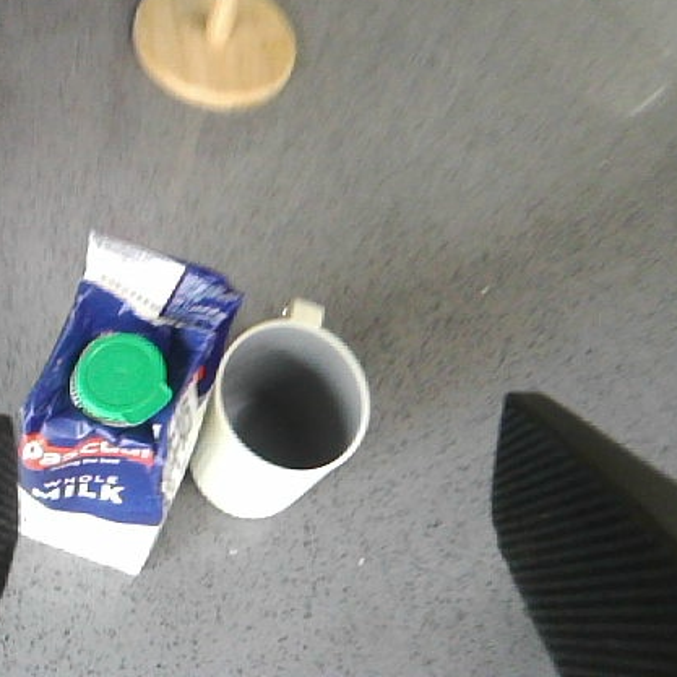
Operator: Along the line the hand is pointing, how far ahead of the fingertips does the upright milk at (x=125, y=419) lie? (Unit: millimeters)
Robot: 150 millimeters from the fingertips.
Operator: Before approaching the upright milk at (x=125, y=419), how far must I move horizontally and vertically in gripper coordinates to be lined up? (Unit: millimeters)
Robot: It's 52 millimeters to the left and 83 millimeters down in the gripper's frame.
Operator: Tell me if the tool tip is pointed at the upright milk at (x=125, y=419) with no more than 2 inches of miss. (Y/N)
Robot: N
